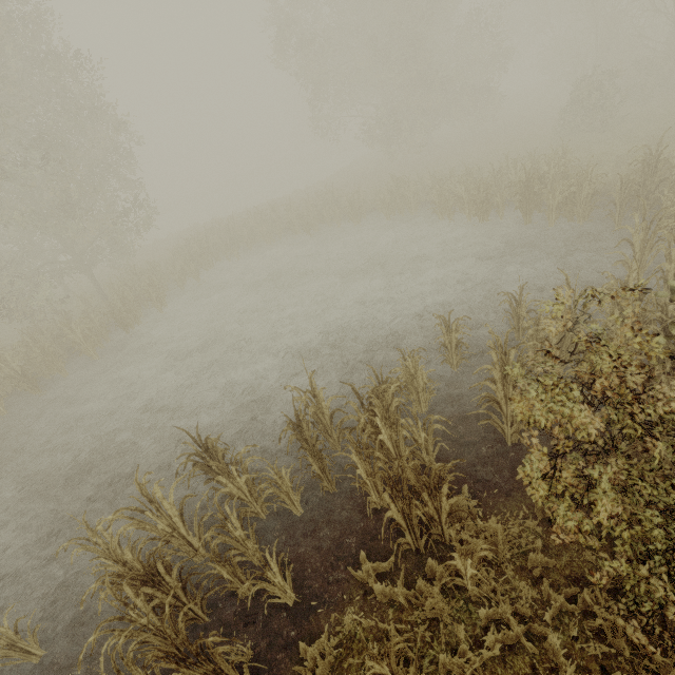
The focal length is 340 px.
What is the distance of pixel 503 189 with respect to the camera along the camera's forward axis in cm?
1410

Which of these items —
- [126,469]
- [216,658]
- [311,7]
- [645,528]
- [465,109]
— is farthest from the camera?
[465,109]

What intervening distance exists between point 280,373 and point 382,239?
30.1 ft

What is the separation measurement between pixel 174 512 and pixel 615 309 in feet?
24.3

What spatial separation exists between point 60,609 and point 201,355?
7013mm

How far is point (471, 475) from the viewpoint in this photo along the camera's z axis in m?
5.31

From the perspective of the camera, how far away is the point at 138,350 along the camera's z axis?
13234mm

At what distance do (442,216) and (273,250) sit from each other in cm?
935

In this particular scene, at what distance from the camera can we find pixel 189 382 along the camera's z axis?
10.2 metres

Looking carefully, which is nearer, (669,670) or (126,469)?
(669,670)

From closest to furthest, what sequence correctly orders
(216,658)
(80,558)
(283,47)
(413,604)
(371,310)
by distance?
1. (216,658)
2. (413,604)
3. (80,558)
4. (371,310)
5. (283,47)

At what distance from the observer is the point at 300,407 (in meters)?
5.12

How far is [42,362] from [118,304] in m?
3.46

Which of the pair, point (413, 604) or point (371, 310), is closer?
point (413, 604)

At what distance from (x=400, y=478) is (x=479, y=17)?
1210 inches

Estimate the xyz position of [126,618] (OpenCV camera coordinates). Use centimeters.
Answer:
(-242, 321, 386)

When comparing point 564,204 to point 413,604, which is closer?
point 413,604

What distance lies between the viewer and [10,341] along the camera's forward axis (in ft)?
59.3

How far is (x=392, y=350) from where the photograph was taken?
28.1ft

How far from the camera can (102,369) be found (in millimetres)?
12727

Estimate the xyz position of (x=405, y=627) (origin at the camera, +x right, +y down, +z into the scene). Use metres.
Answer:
(0.81, 3.44, 4.01)

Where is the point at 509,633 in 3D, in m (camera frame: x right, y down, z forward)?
(1.81, 3.10, 3.54)
